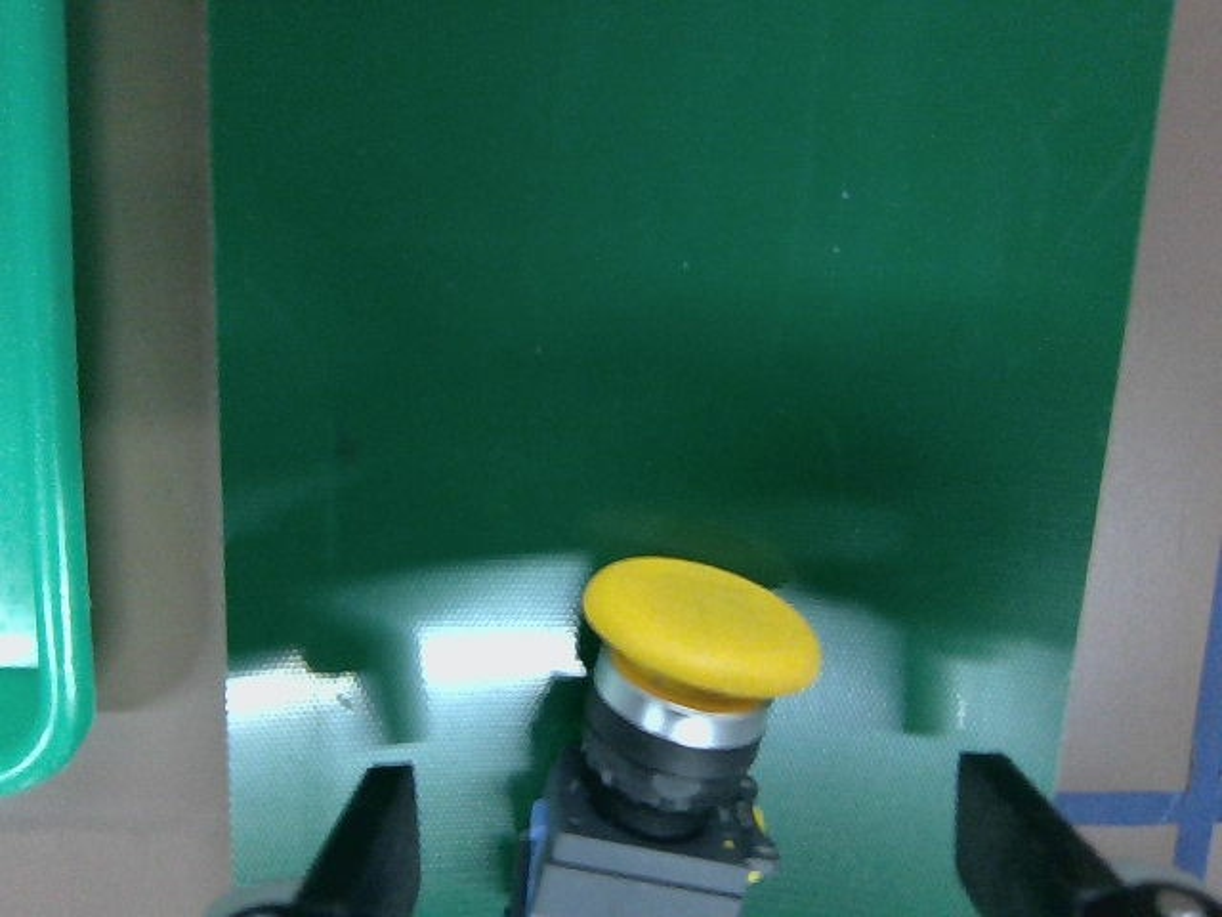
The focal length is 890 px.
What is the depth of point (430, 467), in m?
0.15
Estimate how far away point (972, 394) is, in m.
0.15
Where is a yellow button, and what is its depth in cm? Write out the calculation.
Pixel: (694, 625)
Endpoints: (585, 603), (820, 654)
Apparent span = √((820 − 585)² + (654 − 603)²) = 240 px
Physical span ≈ 3.8 cm
Distance = focal length × physical span / apparent span = 890 × 3.8 / 240 = 14.1 cm
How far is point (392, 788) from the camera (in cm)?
13.5
